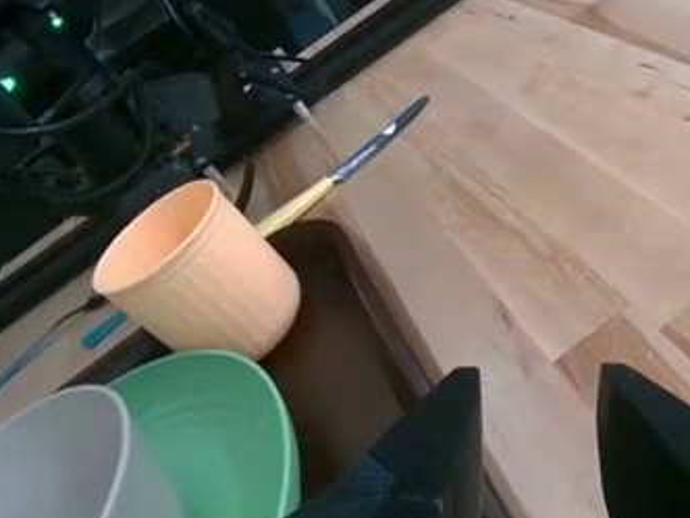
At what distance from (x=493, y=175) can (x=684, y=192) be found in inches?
5.27

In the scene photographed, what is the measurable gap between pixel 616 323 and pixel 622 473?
0.214m

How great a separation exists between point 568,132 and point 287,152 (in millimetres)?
305

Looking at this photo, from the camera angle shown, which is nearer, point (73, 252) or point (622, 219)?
point (622, 219)

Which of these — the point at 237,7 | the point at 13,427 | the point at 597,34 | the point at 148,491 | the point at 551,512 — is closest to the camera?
the point at 551,512

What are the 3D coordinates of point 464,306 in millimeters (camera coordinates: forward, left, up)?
(349, -63, -25)

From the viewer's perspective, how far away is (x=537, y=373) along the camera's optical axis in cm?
28.9

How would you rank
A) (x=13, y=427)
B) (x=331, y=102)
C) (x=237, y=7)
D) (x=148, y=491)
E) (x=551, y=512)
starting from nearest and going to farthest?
1. (x=551, y=512)
2. (x=148, y=491)
3. (x=13, y=427)
4. (x=331, y=102)
5. (x=237, y=7)

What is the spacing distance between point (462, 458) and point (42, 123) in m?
0.462

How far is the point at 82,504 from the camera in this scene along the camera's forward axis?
0.375 metres

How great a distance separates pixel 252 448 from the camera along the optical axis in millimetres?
348

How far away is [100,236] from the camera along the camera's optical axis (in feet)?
2.392

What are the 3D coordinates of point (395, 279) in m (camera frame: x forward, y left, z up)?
(0.402, -0.032, -0.012)

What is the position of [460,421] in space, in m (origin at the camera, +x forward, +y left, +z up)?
(0.081, -0.014, -0.020)

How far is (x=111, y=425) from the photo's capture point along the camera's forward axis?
0.338 m

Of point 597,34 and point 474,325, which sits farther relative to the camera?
point 597,34

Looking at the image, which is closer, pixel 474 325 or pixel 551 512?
pixel 551 512

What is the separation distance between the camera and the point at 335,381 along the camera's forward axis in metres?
0.365

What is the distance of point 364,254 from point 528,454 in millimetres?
208

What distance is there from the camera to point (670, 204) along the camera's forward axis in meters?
0.310

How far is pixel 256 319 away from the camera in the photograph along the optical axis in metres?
0.399

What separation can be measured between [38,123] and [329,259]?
7.90 inches

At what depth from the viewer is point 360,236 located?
1.523 feet
